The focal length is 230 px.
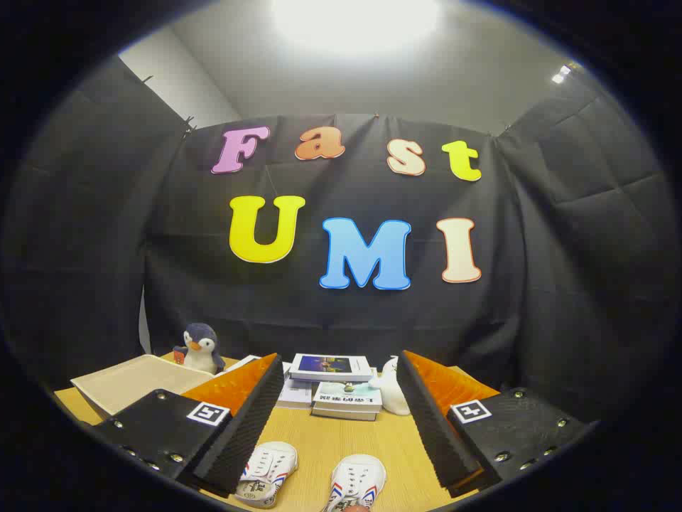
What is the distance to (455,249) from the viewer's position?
2.944 ft

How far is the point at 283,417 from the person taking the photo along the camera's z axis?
43.6 centimetres

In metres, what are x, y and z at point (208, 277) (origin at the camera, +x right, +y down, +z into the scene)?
(-0.592, 0.106, 0.920)

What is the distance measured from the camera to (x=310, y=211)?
953 mm

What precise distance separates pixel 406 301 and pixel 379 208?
0.450 meters

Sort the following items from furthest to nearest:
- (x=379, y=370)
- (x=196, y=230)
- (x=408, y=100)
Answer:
(x=408, y=100) > (x=196, y=230) > (x=379, y=370)

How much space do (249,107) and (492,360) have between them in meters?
2.994

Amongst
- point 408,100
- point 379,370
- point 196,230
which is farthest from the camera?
point 408,100

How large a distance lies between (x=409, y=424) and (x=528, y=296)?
80.9 cm

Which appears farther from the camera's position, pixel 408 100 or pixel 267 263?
pixel 408 100

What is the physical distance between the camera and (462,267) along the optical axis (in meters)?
0.881

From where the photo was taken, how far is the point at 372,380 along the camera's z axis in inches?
21.24

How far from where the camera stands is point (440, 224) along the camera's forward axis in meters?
0.920

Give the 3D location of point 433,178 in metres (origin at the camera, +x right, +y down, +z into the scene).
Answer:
(0.429, -0.418, 0.970)

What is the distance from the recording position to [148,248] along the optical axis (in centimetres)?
92.5

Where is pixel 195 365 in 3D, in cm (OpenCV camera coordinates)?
(-43.4, 36.4, 51.6)

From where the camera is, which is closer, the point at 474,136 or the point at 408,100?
the point at 474,136

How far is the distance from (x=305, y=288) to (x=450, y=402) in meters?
0.858

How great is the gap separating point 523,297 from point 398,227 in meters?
0.693

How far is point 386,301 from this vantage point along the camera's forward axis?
2.912 ft

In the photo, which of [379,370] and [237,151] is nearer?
[379,370]

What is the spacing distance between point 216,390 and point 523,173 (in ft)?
4.619

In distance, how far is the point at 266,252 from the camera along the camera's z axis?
931 mm
